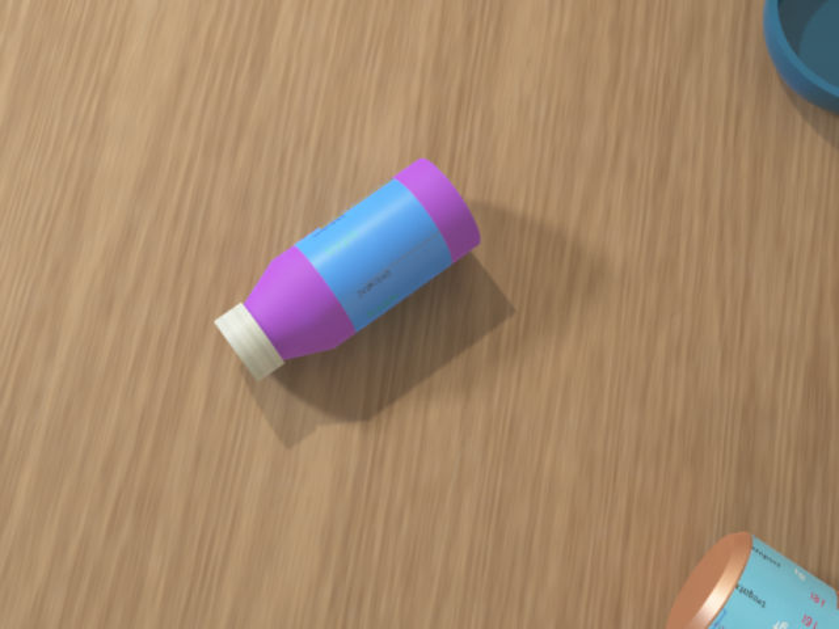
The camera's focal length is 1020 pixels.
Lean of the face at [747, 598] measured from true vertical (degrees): 87 degrees
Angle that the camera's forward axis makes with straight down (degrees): 15 degrees
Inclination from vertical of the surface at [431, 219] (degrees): 69 degrees
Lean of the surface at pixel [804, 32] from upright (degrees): 90 degrees
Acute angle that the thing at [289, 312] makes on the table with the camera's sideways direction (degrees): 37 degrees
